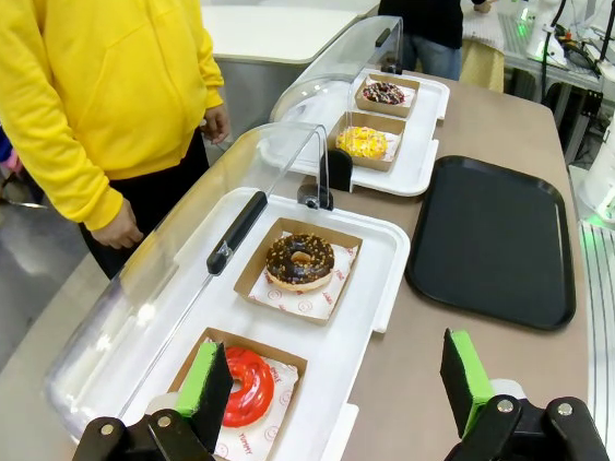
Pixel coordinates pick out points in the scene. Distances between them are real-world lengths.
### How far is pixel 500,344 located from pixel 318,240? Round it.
11 inches.

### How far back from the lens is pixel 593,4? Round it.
62 inches.

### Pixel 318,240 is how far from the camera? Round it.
22 inches.

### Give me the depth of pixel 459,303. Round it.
20 inches.

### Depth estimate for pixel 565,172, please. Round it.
28 inches.

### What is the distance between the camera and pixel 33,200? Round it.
79 inches.

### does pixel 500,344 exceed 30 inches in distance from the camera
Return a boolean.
False

